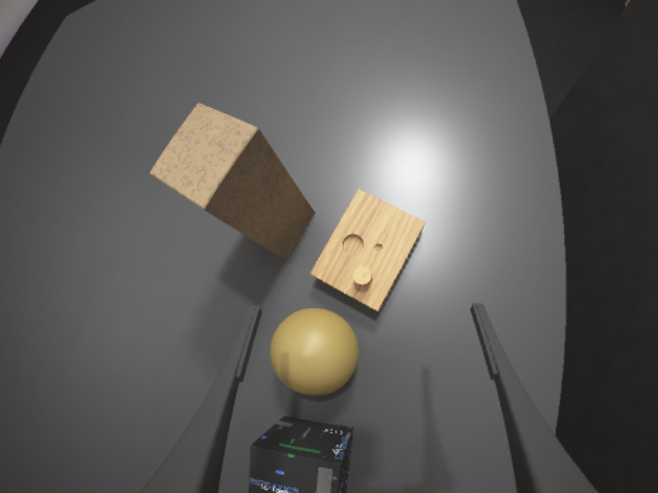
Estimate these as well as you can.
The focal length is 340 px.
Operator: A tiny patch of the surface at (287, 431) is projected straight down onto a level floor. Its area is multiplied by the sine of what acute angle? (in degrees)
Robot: approximately 0°
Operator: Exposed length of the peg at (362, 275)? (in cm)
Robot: approximately 1.6 cm
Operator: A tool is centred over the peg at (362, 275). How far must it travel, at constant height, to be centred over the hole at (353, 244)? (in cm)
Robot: approximately 2.8 cm
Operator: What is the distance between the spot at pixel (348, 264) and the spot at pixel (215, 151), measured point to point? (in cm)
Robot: approximately 13.9 cm
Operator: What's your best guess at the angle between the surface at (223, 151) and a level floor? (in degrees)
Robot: approximately 0°
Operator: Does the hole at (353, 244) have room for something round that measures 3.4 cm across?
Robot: no
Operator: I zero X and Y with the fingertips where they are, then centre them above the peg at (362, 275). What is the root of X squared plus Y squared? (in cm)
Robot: approximately 2.9 cm
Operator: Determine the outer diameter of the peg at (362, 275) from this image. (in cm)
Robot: approximately 1.4 cm
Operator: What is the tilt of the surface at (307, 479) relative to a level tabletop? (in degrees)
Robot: approximately 0°
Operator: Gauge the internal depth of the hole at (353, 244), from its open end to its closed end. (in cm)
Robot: approximately 0.6 cm
